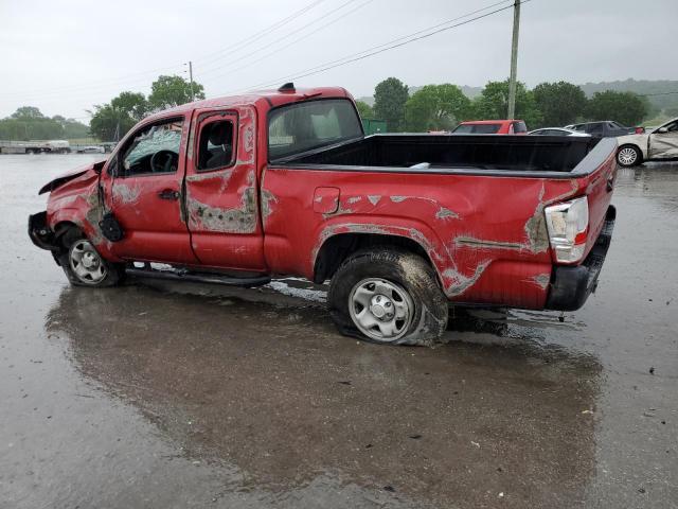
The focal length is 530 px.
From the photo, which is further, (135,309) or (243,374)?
(135,309)

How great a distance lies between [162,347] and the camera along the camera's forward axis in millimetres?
4199

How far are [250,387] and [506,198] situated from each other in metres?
2.04

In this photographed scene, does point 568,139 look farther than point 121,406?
Yes

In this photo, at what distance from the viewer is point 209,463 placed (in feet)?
8.92

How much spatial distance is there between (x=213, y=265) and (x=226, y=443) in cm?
216

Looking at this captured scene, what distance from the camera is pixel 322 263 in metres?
4.13

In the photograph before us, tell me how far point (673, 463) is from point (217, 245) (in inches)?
138

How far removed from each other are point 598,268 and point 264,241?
2.51m

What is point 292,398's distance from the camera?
11.0 feet

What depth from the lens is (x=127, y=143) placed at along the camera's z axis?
513 cm

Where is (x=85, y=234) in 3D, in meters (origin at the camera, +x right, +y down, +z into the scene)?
(-2.63, -0.20, 5.50)

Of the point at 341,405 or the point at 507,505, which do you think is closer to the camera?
the point at 507,505

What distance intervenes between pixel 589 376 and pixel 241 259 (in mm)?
2785

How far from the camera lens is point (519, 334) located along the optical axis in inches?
166

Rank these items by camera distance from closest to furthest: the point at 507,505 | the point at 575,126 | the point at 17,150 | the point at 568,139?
the point at 507,505
the point at 568,139
the point at 575,126
the point at 17,150

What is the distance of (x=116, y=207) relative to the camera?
516 cm

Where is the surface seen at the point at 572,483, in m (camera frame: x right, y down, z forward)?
(1.09, 1.07, 2.48)

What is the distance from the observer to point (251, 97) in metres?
4.52

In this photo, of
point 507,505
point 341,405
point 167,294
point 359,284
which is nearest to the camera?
point 507,505

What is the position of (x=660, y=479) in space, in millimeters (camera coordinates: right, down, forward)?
(1494, 1046, 2467)

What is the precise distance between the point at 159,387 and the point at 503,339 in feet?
8.42

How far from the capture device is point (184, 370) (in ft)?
12.4
